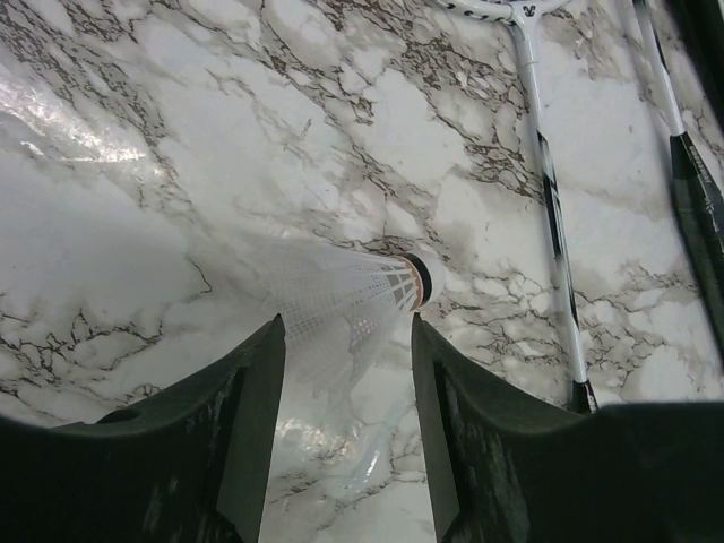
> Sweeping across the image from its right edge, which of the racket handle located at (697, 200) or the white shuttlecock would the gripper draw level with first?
The racket handle.
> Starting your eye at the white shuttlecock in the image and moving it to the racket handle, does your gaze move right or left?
Right.
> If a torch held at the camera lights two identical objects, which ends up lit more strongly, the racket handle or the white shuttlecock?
The white shuttlecock.
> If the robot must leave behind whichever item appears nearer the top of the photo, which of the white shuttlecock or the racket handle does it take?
The white shuttlecock.
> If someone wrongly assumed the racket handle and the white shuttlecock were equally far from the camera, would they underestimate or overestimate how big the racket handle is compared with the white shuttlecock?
Underestimate.
